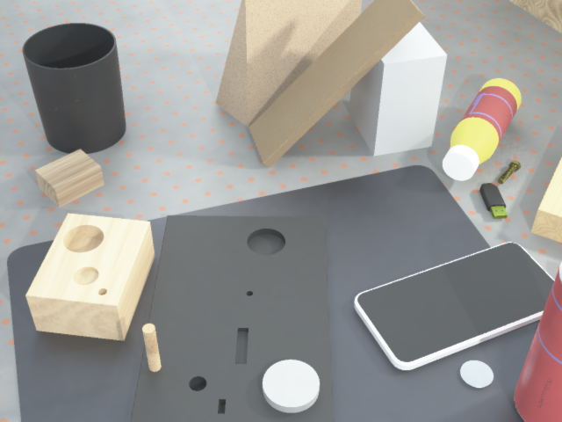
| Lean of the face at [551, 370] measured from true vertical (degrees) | 0° |
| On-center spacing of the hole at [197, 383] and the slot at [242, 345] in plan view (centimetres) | 4.5 cm |
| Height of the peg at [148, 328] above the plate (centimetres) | 4.2 cm |
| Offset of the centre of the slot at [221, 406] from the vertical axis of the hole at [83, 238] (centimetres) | 17.4 cm |
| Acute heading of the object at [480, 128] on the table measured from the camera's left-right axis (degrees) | 61° |
